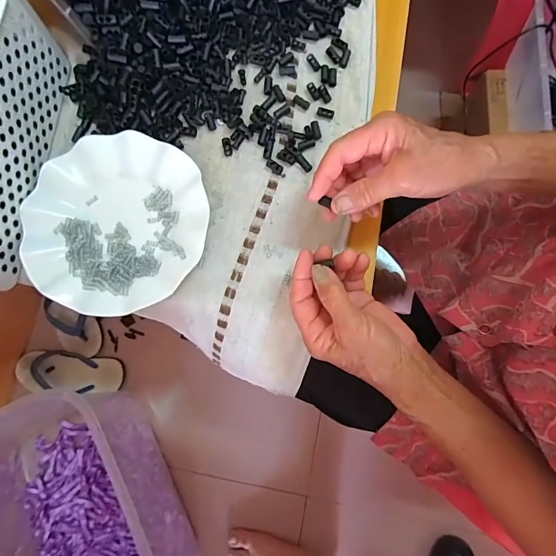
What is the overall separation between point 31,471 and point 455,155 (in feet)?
3.200

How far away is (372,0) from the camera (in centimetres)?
41.9

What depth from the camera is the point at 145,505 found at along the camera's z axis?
2.529 feet

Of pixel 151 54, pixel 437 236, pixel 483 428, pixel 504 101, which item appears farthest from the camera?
pixel 504 101

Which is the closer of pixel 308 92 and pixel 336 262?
pixel 336 262

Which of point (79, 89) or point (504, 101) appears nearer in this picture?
point (79, 89)

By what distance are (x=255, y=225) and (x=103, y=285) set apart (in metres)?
0.161

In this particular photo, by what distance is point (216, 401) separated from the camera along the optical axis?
0.855 meters

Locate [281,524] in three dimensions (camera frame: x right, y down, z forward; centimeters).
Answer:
(0.8, 50.0, 78.9)

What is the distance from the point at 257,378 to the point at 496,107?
26.67 inches

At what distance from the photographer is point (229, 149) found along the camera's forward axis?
1.344 ft

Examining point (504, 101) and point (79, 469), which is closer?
point (504, 101)

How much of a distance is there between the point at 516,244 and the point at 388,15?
1.487 feet

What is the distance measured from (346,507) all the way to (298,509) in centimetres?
9.8

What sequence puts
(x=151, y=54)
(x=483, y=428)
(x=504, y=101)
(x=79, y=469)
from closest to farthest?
1. (x=483, y=428)
2. (x=151, y=54)
3. (x=504, y=101)
4. (x=79, y=469)

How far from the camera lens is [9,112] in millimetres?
355

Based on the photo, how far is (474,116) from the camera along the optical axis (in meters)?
0.799

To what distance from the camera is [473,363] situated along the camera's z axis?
358 mm

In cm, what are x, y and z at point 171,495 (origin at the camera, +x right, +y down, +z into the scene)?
(-21.6, 44.2, 79.7)

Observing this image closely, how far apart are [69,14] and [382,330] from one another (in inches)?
16.09

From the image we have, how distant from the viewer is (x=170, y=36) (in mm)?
401

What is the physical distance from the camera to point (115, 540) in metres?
0.753

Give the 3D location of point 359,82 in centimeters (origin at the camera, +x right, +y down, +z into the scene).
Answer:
(8.9, -21.2, 40.8)
